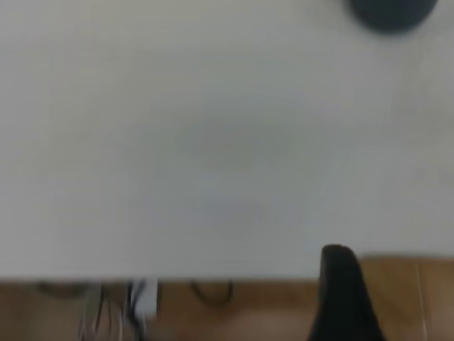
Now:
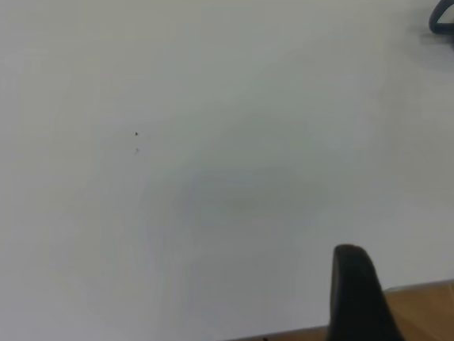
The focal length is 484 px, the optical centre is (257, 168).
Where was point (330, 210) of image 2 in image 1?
[325, 174]
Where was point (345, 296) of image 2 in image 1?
on the gripper
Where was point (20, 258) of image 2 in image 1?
[1, 173]
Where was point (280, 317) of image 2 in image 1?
[259, 271]
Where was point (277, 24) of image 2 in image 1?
out of view
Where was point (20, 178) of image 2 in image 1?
[9, 89]
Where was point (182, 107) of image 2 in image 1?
[189, 42]
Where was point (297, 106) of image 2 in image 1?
[308, 61]
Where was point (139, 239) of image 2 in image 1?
[128, 173]
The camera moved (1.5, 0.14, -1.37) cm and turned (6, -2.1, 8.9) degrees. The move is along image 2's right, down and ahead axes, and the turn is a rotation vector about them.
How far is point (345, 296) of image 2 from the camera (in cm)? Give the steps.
Match in image 1: it moves with the camera, so can't triangulate
Depth by eye ≈ 9.8 cm
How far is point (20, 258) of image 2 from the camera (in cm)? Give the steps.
Match in image 1: (1, 173)
Lens distortion: small
Corrected for the turn = (1, 173) rotated by (-6, 2.1, -8.9) degrees = (28, 261)
Parallax in x = 28 - 20 = 8 px, too small to triangulate
Depth by eye ≈ 48.7 cm
